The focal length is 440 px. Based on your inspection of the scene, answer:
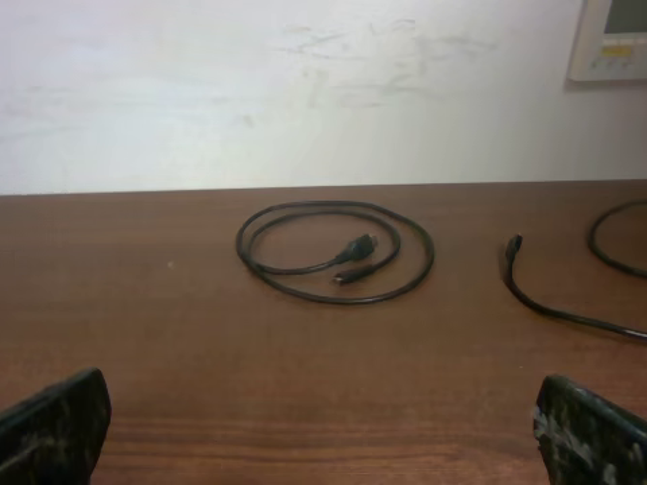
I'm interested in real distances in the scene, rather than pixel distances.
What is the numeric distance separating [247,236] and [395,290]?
194mm

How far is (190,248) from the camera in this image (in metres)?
0.494

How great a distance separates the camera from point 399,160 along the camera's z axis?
2.034ft

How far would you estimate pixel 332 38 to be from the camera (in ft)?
1.778

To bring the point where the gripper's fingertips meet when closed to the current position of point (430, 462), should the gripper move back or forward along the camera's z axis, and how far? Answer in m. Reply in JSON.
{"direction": "forward", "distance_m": 0.169}

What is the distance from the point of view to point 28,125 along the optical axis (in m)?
0.583

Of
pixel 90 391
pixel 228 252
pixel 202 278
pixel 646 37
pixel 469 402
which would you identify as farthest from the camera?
pixel 646 37

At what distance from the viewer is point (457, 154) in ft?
2.022

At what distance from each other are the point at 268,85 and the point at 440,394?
43.2cm

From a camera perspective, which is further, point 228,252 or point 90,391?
point 228,252

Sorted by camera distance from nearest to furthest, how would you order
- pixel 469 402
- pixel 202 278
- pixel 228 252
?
pixel 469 402
pixel 202 278
pixel 228 252

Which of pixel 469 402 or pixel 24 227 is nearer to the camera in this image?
pixel 469 402

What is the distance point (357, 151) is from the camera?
612 mm

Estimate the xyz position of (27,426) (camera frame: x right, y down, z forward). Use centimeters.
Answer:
(-4.8, 3.0, 7.1)

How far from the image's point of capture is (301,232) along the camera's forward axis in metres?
0.520

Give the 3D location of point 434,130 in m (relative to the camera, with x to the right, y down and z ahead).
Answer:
(0.153, -0.155, 0.600)

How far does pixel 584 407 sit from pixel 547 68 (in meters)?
0.601

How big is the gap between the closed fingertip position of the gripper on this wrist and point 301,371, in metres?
0.244

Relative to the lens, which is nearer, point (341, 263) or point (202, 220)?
point (341, 263)

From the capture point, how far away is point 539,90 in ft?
1.892

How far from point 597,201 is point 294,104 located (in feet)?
1.393

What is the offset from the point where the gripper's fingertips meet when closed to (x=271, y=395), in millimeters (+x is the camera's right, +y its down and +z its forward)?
(-37, 74, 215)

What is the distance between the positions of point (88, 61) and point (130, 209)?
0.192 meters

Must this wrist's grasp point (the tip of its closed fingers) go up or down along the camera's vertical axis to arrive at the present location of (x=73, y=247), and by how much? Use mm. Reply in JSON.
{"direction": "up", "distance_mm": 29}

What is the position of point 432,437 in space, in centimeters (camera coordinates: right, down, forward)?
(6.9, 12.4, 27.8)

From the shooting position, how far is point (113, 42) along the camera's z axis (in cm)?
53.8

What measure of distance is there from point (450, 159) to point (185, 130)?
14.62 inches
